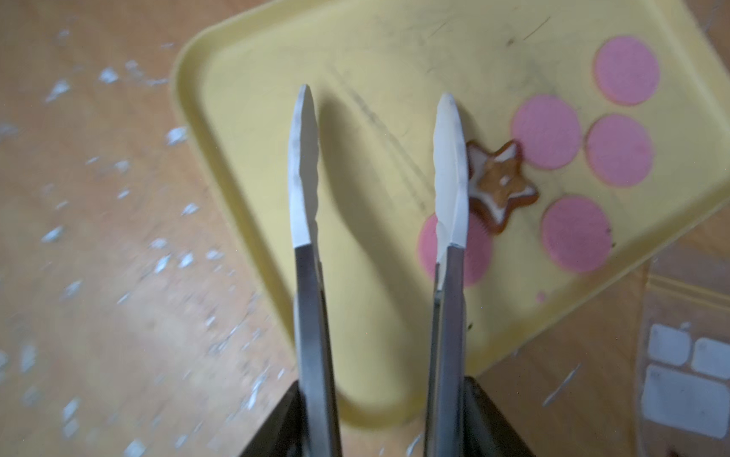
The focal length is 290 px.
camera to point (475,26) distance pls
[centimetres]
17.9 centimetres

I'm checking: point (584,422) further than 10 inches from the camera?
no

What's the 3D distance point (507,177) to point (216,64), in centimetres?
17.5 centimetres

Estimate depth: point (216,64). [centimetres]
16.9 centimetres

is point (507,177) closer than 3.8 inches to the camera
no

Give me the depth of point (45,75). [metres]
0.166 metres

